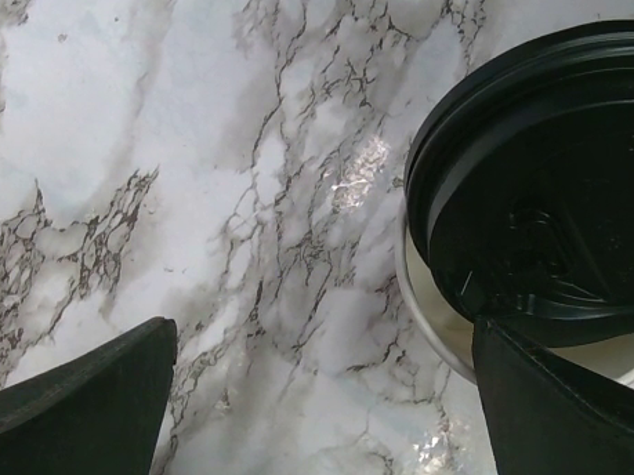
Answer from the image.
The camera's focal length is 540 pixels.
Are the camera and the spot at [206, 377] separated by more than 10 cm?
yes
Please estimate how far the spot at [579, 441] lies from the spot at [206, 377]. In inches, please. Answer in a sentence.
The actual distance between the spot at [579, 441] and the spot at [206, 377] is close to 8.0 in.
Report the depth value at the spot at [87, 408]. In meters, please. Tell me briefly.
The depth of the spot at [87, 408] is 0.100 m.
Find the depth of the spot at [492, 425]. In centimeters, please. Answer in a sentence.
Along the camera's viewing axis, the spot at [492, 425] is 12.9 cm out.
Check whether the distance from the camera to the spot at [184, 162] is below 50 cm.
yes
